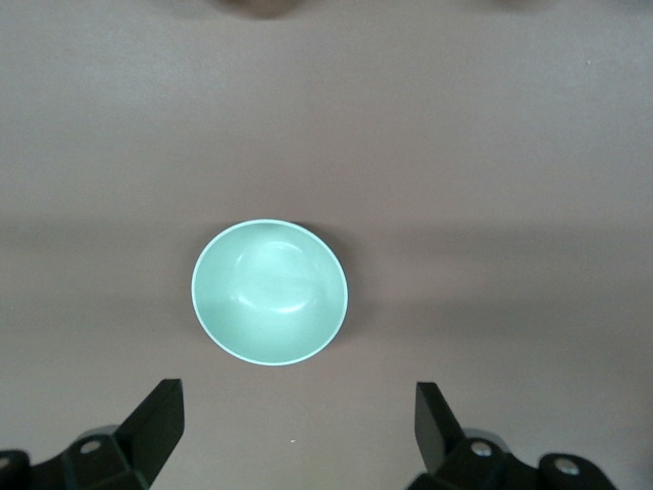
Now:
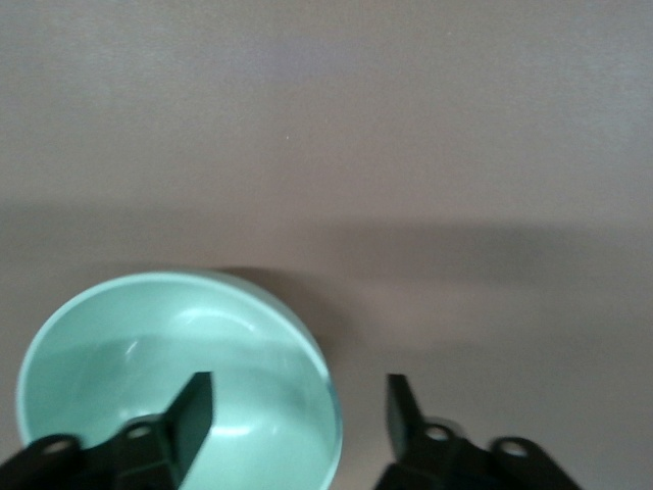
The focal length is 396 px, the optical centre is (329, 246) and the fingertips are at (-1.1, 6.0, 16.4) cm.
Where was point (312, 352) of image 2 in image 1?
[337, 262]
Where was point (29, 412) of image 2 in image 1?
[195, 292]
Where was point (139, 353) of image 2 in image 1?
[242, 265]
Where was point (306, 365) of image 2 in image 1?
[332, 269]
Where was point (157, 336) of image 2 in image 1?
[251, 255]
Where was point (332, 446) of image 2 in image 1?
[341, 310]
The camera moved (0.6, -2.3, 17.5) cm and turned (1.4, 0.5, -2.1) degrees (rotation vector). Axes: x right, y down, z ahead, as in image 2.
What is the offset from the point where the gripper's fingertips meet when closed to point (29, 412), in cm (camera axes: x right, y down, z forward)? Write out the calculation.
Same point in image 1: (195, 292)
Lens distortion: small
Corrected for the turn = (195, 292) rotated by (-1.4, -0.5, 2.1) degrees = (189, 297)
Disparity in x = 189 − 29 = 160 px
Pixels from centre = 189 − 329 = -140 px
Depth = (focal length × move right − pixels from centre × move ahead) / disparity = (396 × 0.6 − (-140) × 17.5) / 160 = (237.6 − (-2450)) / 160 = 2687.6 / 160 = 16.8 cm
Right of the camera ≈ -12.9 cm
Down from the camera ≈ 7.1 cm
Offset = (right, down, depth) − fingertips = (-12.9, 7.1, 16.8) − (-1.1, 6.0, 16.4) = (-11.8, 1.1, 0.4) cm
Between the fingers? no
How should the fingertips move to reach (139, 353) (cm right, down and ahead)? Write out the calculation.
Same point in image 1: (242, 265)
Lens distortion: small
Corrected for the turn = (242, 265) rotated by (-1.4, -0.5, 2.1) degrees = (237, 271)
Disparity in x = 237 − 139 = 98 px
Pixels from centre = 237 − 329 = -92 px
Depth = (focal length × move right − pixels from centre × move ahead) / disparity = (396 × 0.6 − (-92) × 17.5) / 98 = (237.6 − (-1610)) / 98 = 1847.6 / 98 = 18.9 cm
Right of the camera = (x − centre x) × depth / focal length = (139 − 329) × 18.9 / 396 = -9.1 cm
Down from the camera = (y − centre y) × depth / focal length = (353 − 246) × 18.9 / 396 = 5.1 cm
Offset = (right, down, depth) − fingertips = (-9.1, 5.1, 18.9) − (-1.1, 6.0, 16.4) = (-8.0, -0.9, 2.5) cm
Between the fingers? no
